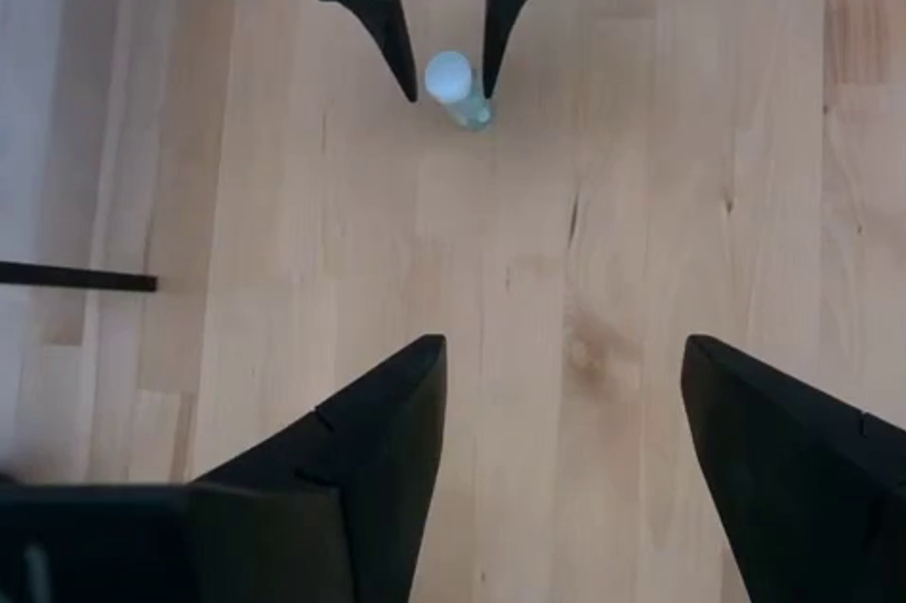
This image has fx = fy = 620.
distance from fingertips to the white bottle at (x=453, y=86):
0.243 metres.
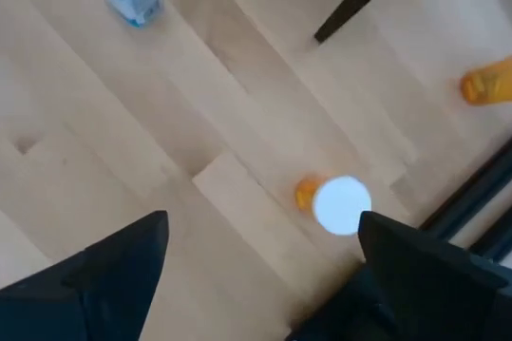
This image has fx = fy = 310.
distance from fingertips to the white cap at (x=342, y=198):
0.138 metres.
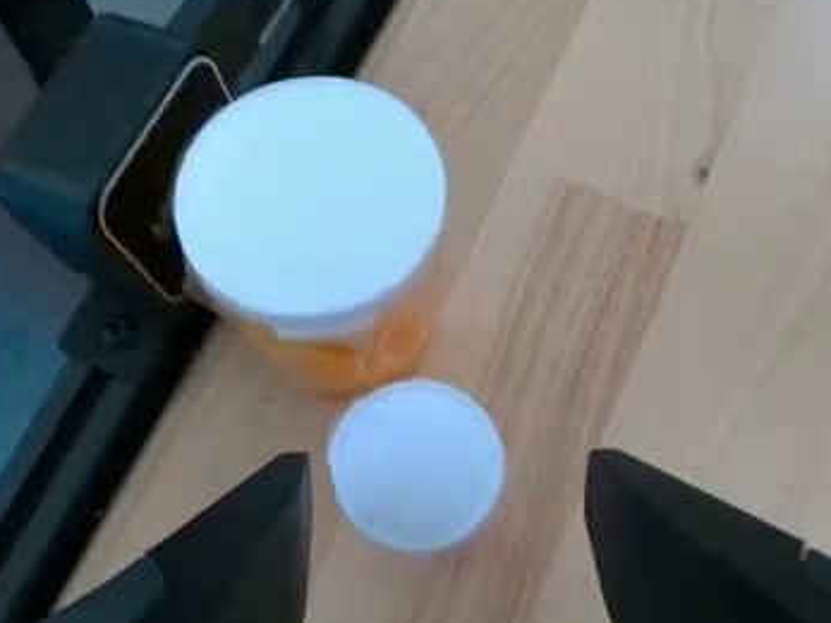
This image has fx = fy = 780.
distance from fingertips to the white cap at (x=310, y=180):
0.057 metres.
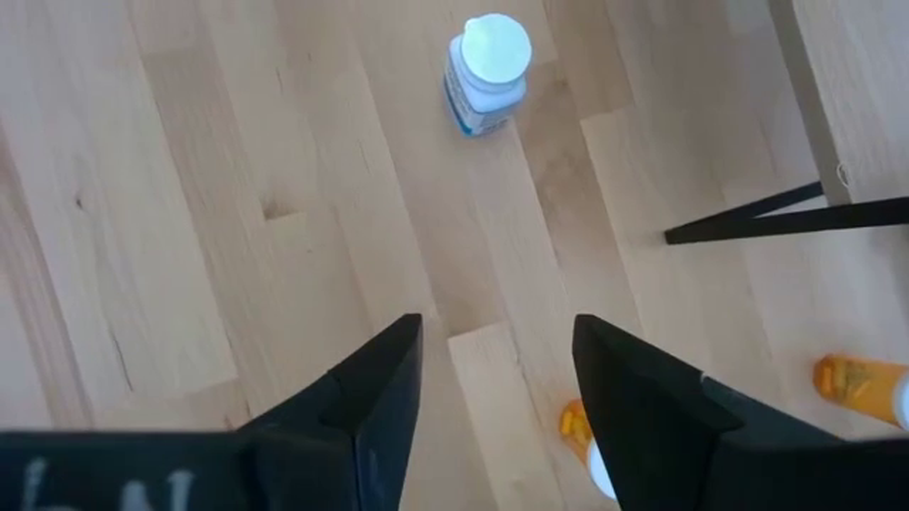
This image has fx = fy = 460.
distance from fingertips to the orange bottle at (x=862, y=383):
0.354 metres.
